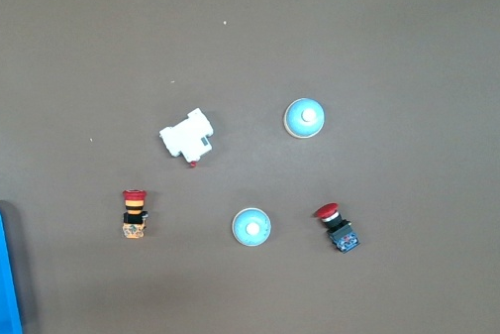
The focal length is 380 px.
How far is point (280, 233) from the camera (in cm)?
65.0
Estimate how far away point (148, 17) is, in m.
0.627
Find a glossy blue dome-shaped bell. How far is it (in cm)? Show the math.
Location: (304, 117)
Endpoints: (284, 118), (324, 118)
Apparent span = 324 − 284 = 40 px
True span ≈ 6.2 cm
Depth = focal length × true span / apparent span = 380 × 6.2 / 40 = 58.9 cm
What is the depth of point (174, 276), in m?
0.660
